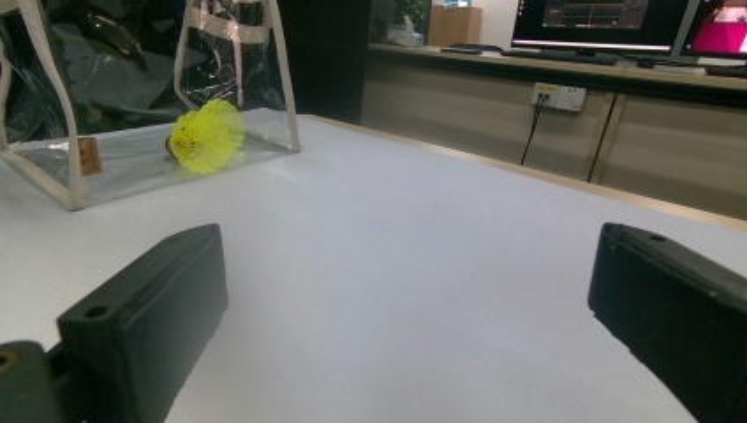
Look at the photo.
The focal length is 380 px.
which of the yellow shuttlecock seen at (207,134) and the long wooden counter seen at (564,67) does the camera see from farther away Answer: long wooden counter
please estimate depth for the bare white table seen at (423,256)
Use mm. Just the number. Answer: 283
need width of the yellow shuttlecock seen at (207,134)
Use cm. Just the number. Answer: 8.3
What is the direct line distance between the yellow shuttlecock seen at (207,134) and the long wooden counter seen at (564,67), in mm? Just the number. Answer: 1052
